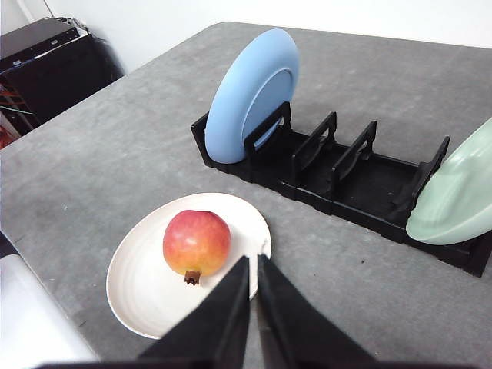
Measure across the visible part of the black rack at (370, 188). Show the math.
True span: about 12.2 cm
Edge pixels: (331, 213), (366, 126)
Apparent span = sqrt((366 - 331)^2 + (213 - 126)^2) = 94 px
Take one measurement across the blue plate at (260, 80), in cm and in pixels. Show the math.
True span: about 18.2 cm
Edge pixels: (207, 149), (293, 41)
Apparent span = sqrt((293 - 207)^2 + (149 - 41)^2) = 138 px
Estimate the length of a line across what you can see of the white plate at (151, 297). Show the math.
True span: about 20.0 cm
Edge pixels: (107, 295), (267, 225)
Apparent span = sqrt((267 - 107)^2 + (295 - 225)^2) = 175 px
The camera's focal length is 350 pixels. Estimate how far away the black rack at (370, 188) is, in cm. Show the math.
Distance = focal length * true span / apparent span = 350 * 12.2 / 94 = 45.4 cm
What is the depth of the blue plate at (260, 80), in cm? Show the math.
Distance = focal length * true span / apparent span = 350 * 18.2 / 138 = 46.2 cm
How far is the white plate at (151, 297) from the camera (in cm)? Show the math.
Distance = focal length * true span / apparent span = 350 * 20.0 / 175 = 40.0 cm
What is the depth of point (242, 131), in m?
0.455
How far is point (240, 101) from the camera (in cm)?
41.8
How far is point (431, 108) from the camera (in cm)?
55.8
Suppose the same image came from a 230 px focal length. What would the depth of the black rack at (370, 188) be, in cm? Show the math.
Distance = focal length * true span / apparent span = 230 * 12.2 / 94 = 29.9 cm
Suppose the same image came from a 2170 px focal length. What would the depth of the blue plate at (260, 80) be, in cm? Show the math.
Distance = focal length * true span / apparent span = 2170 * 18.2 / 138 = 286.2 cm
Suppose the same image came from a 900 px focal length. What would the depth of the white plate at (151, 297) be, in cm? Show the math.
Distance = focal length * true span / apparent span = 900 * 20.0 / 175 = 102.9 cm
